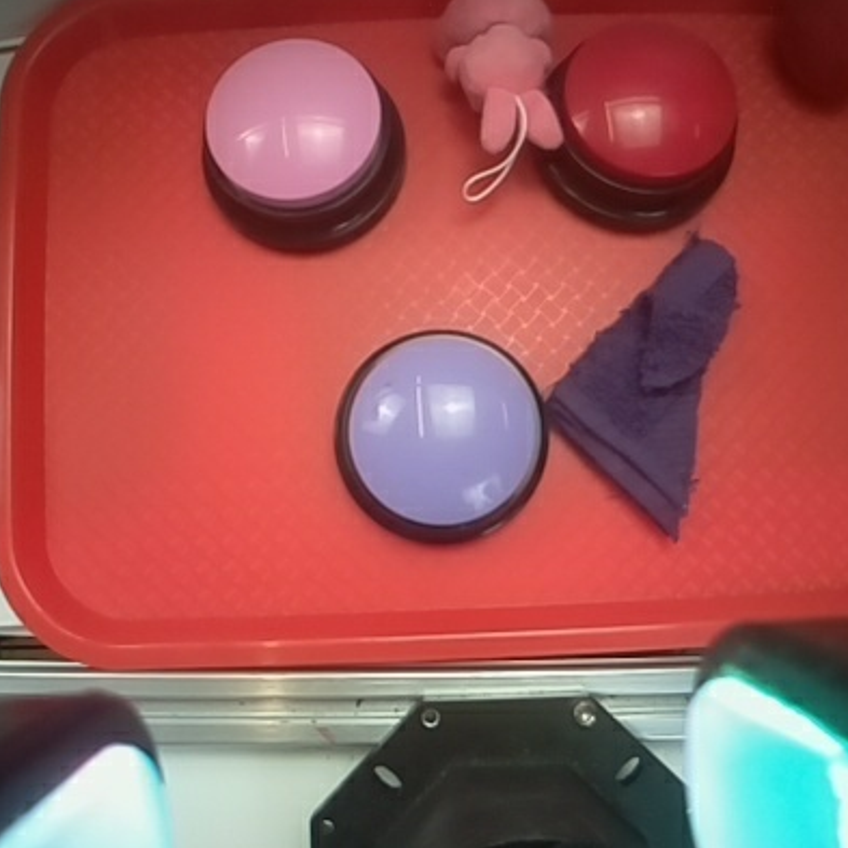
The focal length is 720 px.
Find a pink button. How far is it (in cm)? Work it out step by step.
Position in the image: (296, 128)
Edges: (206, 143), (383, 105)
Span in pixels = sqrt((383 - 206)^2 + (143 - 105)^2) = 181 px
True span: about 7.2 cm
Distance = focal length * true span / span in pixels = 720 * 7.2 / 181 = 28.6 cm
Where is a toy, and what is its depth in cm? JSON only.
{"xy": [499, 52], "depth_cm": 27.6}
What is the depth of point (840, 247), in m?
0.310
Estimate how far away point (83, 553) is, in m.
0.296
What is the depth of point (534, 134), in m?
0.280
